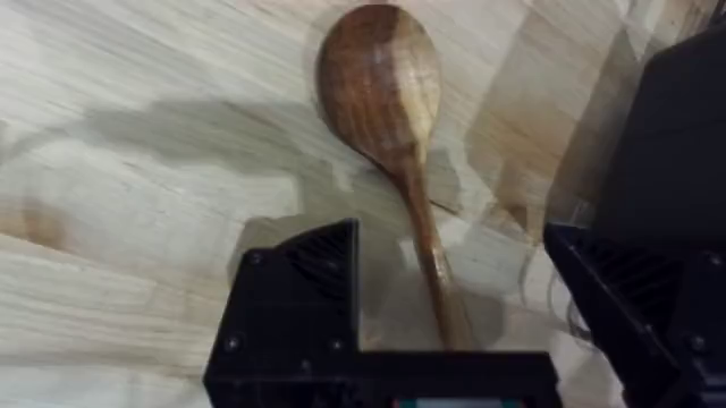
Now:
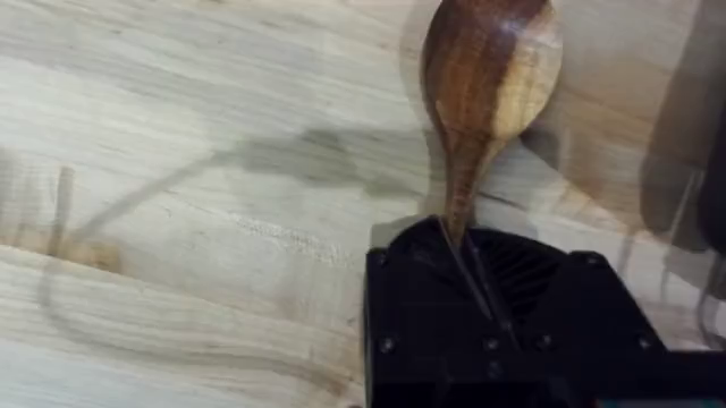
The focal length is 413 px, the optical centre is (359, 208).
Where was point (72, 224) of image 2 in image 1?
[4, 189]
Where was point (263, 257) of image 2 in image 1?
[227, 243]
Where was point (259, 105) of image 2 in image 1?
[240, 89]
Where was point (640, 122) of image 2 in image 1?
[551, 158]
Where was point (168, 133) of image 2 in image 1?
[135, 101]
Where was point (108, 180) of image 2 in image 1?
[54, 143]
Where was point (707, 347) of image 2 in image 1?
[570, 336]
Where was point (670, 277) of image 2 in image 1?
[556, 282]
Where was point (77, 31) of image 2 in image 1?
out of view
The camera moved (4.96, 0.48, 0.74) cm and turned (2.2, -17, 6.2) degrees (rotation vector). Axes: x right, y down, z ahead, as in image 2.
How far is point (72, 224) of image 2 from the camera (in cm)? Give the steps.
Match in image 1: (4, 189)
Lens distortion: small
Corrected for the turn = (4, 189) rotated by (-2.2, 17, -6.2) degrees = (178, 233)
Shift in x = 178 - 72 = 106 px
Pixels from centre = 178 - 359 = -181 px
Depth = (focal length * move right - pixels from centre * move ahead) / shift = (413 * 4.96 - (-181) * 0.74) / 106 = (2048.48 - (-133.94)) / 106 = 2182.42 / 106 = 20.6 cm
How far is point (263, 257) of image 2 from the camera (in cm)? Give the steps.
Match in image 1: (227, 243)
Lens distortion: small
Corrected for the turn = (227, 243) rotated by (-2.2, 17, -6.2) degrees = (358, 264)
Shift in x = 358 - 263 = 95 px
Pixels from centre = 358 - 359 = -1 px
Depth = (focal length * move right - pixels from centre * move ahead) / shift = (413 * 4.96 - (-1) * 0.74) / 95 = (2048.48 - (-0.74)) / 95 = 2049.22 / 95 = 21.6 cm
